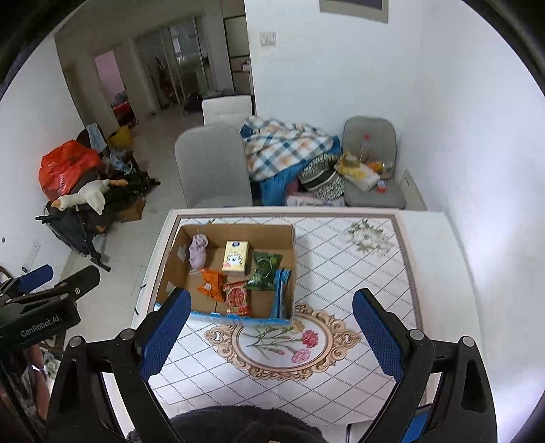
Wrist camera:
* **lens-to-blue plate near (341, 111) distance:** No blue plate in view
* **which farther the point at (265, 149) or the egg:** Not visible
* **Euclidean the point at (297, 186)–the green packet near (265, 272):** 86 cm
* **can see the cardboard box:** YES
